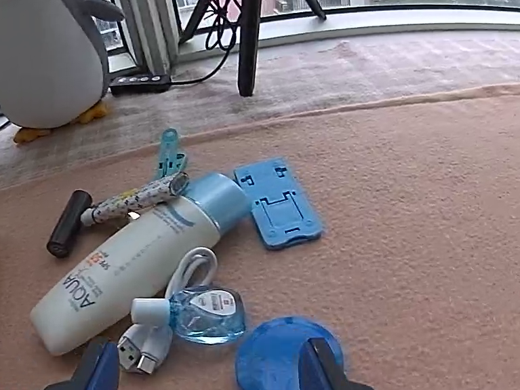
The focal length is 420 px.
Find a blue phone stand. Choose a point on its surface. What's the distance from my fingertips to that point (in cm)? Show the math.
Where the fingertips would meet: at (210, 353), depth ≈ 12.9 cm
Blue phone stand: at (277, 209), depth ≈ 26.2 cm
Ahead = object depth - fingertip depth = 26.2 - 12.9 = 13.3 cm
Right of the fingertips ≈ 4.3 cm
Down from the fingertips ≈ -5.5 cm
Straight-line distance = √(ahead² + right² + down²) = √(13.3² + 4.3² + (-5.5)²) = 15.0 cm
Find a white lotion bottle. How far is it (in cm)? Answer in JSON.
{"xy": [131, 266], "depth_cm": 22.2}
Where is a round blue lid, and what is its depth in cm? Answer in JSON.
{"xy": [277, 365], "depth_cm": 18.1}
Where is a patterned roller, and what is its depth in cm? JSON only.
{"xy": [131, 202], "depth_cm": 25.4}
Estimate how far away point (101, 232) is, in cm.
28.3
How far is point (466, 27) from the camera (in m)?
0.470
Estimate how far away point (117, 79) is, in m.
0.452
